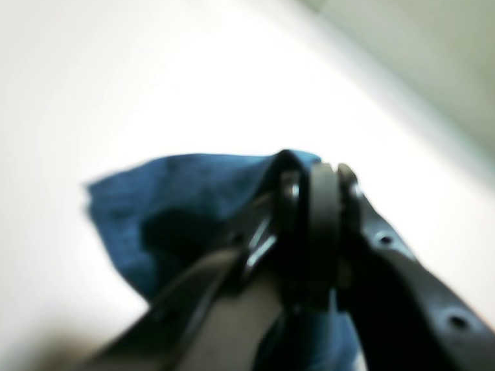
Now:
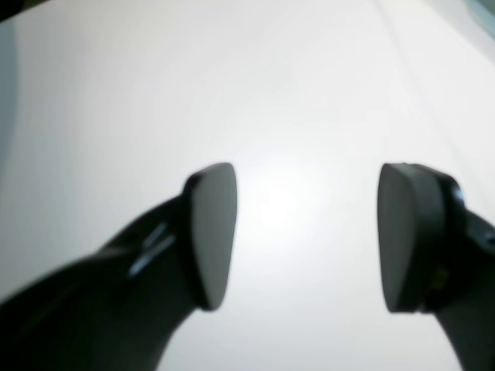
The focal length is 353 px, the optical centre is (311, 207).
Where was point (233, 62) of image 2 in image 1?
[33, 106]
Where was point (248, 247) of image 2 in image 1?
[47, 307]
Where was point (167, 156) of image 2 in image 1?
out of view
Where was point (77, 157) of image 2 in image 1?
out of view
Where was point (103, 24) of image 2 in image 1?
out of view
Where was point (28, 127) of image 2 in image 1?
out of view
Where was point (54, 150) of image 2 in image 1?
out of view
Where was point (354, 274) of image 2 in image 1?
hidden
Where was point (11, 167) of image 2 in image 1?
out of view
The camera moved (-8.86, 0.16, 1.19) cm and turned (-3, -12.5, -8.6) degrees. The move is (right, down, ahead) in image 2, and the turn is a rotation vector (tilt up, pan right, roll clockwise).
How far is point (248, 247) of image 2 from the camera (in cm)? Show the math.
In image 1: (47, 307)
Lens distortion: small
With the camera's turn undone = (47, 307) rotated by (3, 12.5, 8.6) degrees = (145, 247)
Disparity in x = 145 - 248 = -103 px
Pixels from centre = 145 - 311 = -166 px
Depth = (focal length × move right - pixels from centre × move ahead) / disparity = (353 × (-8.86) - (-166) × 1.19) / (-103) = (-3127.58 - (-197.54)) / (-103) = -2930.04 / (-103) = 28.4 cm
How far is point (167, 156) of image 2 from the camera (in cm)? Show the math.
In image 1: out of view, so can't triangulate
Estimated depth ≈ 28.5 cm
